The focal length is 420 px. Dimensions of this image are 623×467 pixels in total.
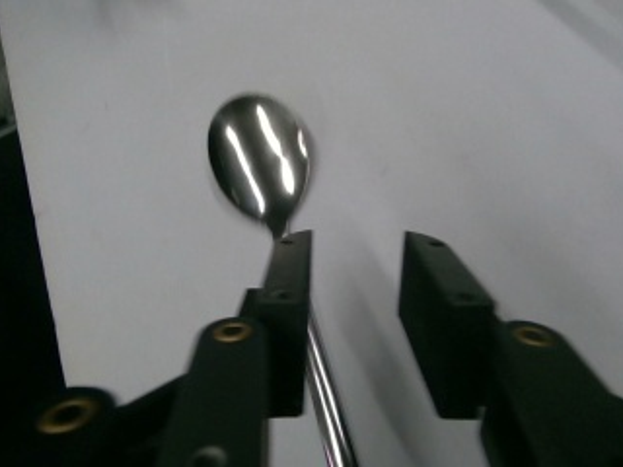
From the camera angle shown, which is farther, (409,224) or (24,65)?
(24,65)

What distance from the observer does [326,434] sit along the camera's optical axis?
0.396ft

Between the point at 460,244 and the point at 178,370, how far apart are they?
0.100 metres

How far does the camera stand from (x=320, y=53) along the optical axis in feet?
0.612

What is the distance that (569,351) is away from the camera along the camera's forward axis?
0.214 ft

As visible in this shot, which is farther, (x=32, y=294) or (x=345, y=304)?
(x=32, y=294)

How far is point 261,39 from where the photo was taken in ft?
0.650

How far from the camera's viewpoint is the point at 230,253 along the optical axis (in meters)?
0.152

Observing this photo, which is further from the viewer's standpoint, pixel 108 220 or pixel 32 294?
pixel 32 294

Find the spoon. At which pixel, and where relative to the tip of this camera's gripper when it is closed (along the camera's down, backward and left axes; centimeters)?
(257,164), offset (-3.2, -4.6, 3.0)

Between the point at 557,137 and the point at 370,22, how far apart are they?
0.095 m

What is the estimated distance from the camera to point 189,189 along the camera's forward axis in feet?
0.551

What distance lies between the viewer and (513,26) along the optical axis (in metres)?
0.173

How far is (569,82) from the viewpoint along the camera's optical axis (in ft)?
0.512

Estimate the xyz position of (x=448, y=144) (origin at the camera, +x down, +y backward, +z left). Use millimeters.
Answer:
(-32, -154, -50)

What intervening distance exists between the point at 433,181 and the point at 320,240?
0.045 m

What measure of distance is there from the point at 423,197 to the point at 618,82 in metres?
0.084

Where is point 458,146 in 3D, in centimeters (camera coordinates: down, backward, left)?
(-3.2, -15.3, -5.4)
